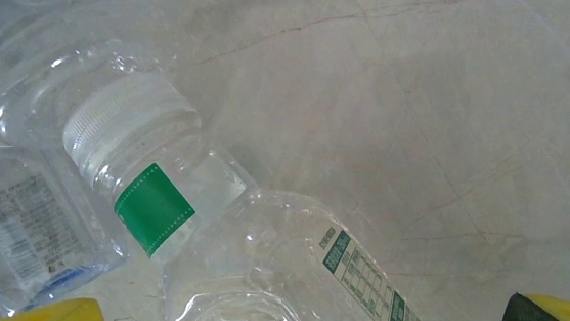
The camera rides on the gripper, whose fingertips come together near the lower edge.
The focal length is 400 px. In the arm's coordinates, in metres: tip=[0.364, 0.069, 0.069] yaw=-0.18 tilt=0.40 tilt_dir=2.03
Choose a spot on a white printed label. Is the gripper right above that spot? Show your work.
White printed label: at (389, 309)
Spot straight below the gripper: (306, 311)
Gap right in the picture ≈ 0.019 m
Gap up in the picture ≈ -0.010 m
Picture right, in the arm's axes = (cos(yaw), sin(yaw)) = (cos(-0.18), sin(-0.18)) = (0.984, -0.179)
Picture up, in the arm's axes = (-sin(yaw), cos(yaw)) = (0.179, 0.984)
Move = gap right * picture right + gap up * picture up = 0.019 * (0.984, -0.179) + (-0.010) * (0.179, 0.984) = (0.017, -0.013) m
New position = tip + move = (0.364, 0.069) + (0.017, -0.013) = (0.381, 0.056) m
Length of the move = sqrt(0.017^2 + (-0.013)^2) = 0.021 m
Lined up (within 0.02 m)? 0.021 >= 0.02, so no
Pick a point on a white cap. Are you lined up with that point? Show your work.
White cap: at (136, 98)
Spot straight below the gripper: (306, 311)
Gap right in the picture ≈ -0.055 m
Gap up in the picture ≈ 0.052 m
Picture right, in the arm's axes = (cos(yaw), sin(yaw)) = (cos(-0.18), sin(-0.18)) = (0.984, -0.179)
Picture up, in the arm's axes = (-sin(yaw), cos(yaw)) = (0.179, 0.984)
Move = gap right * picture right + gap up * picture up = -0.055 * (0.984, -0.179) + 0.052 * (0.179, 0.984) = (-0.045, 0.061) m
New position = tip + move = (0.364, 0.069) + (-0.045, 0.061) = (0.319, 0.130) m
Length of the move = sqrt((-0.045)^2 + 0.061^2) = 0.076 m
Lined up (within 0.02 m)? 0.076 >= 0.02, so no
